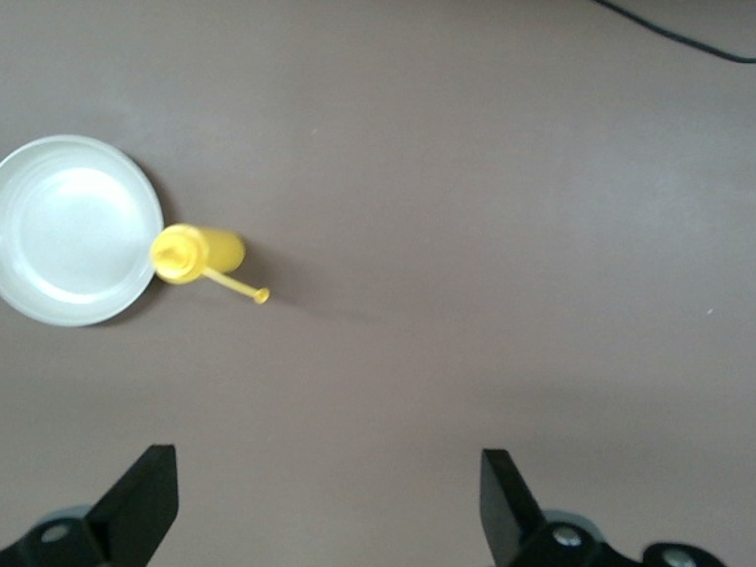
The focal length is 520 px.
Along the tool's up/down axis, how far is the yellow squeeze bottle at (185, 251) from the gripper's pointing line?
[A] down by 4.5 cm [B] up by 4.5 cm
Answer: [B]
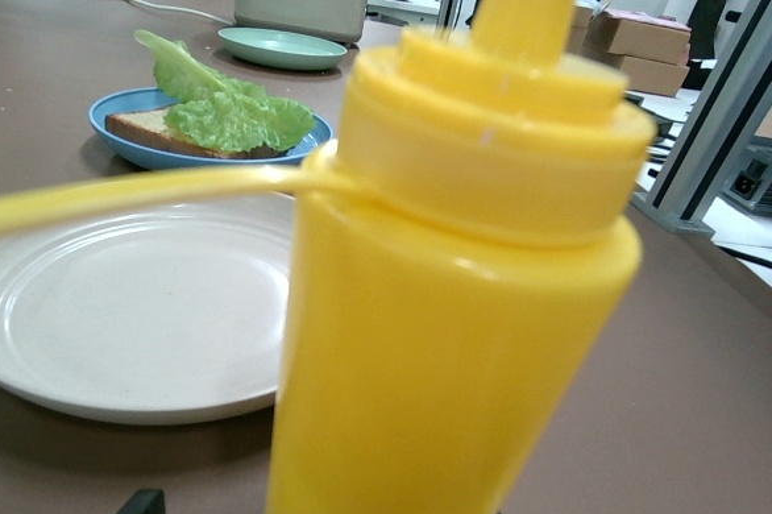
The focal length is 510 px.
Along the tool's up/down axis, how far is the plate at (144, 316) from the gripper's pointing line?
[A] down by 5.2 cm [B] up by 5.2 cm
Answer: [B]
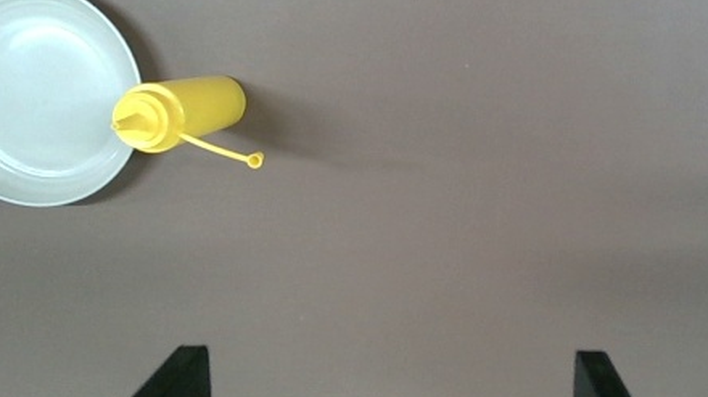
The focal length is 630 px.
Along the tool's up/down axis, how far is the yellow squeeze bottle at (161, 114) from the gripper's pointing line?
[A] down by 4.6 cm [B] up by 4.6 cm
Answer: [B]
